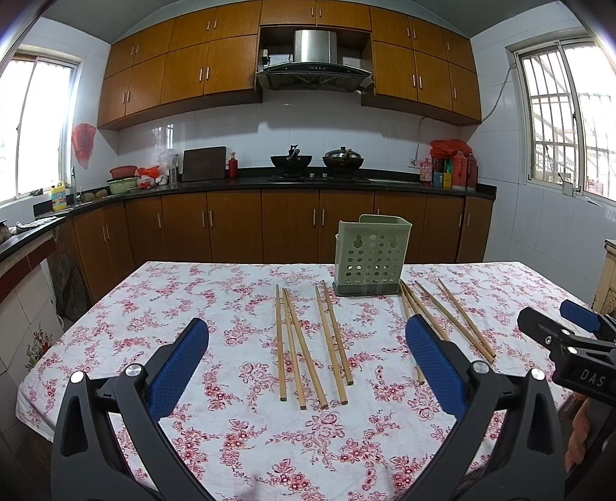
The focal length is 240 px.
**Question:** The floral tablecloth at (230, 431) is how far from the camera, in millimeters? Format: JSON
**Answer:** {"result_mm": 175}

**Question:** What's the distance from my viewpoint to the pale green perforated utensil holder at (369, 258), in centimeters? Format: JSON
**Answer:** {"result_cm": 41.8}

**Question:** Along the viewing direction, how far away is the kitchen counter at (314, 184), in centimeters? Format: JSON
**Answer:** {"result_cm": 149.9}

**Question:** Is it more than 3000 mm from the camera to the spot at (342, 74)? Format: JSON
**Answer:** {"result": false}

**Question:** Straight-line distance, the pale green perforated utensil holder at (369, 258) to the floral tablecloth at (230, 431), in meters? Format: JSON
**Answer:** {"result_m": 0.348}

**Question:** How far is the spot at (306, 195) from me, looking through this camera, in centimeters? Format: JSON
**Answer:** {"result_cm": 152.3}

